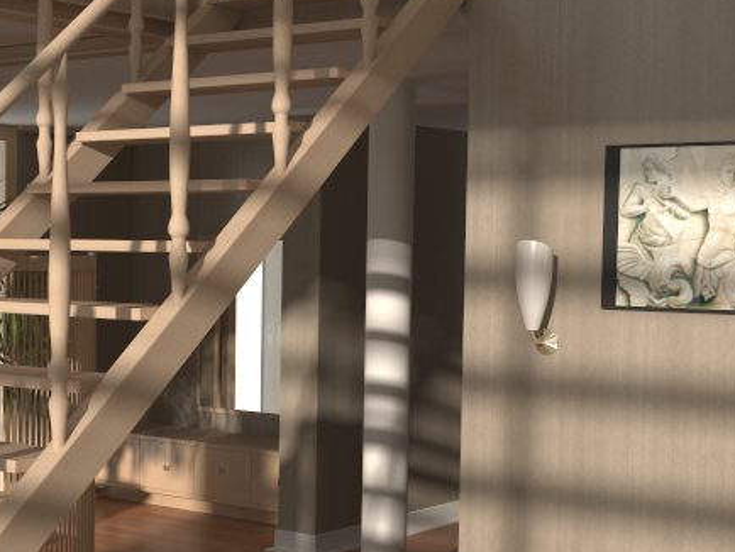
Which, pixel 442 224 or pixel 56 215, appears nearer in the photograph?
pixel 56 215

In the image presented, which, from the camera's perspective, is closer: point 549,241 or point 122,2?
point 549,241

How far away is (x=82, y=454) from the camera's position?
11.4 ft

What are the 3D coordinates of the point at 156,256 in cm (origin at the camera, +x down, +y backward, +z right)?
(-13, -1008, -142)

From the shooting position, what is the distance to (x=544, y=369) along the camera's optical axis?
4749 mm

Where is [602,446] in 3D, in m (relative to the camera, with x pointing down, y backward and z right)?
(0.52, -4.64, 0.71)

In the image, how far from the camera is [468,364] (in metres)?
4.90

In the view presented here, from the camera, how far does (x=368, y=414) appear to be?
664cm

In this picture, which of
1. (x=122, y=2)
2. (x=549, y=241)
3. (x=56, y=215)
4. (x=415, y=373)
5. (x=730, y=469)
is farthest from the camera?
(x=415, y=373)

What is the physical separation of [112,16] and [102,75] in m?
1.33

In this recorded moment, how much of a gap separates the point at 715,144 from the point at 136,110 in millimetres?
1831

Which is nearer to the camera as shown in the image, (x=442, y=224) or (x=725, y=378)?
(x=725, y=378)

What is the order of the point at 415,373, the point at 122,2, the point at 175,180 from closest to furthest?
the point at 175,180, the point at 122,2, the point at 415,373

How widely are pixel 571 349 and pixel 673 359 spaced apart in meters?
0.32

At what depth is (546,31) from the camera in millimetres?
4739

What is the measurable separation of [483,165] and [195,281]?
1367mm

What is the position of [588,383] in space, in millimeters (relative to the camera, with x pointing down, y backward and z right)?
(330, -4668, 668)

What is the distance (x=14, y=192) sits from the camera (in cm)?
928

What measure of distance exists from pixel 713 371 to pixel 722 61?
0.88 meters

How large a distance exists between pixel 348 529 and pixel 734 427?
4143mm

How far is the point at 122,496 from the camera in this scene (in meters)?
9.65

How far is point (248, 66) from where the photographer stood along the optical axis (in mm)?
6110

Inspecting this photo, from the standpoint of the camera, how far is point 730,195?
4405 mm
